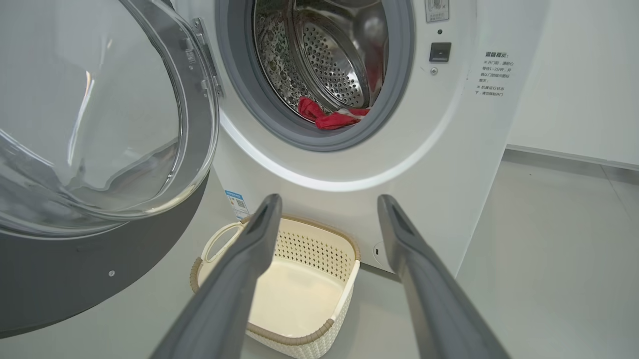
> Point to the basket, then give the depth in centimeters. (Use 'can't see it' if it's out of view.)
column 299, row 294, 51.4 cm
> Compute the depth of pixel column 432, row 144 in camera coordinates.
31.9 cm
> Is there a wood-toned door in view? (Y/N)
N
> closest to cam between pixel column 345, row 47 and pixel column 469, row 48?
pixel column 469, row 48
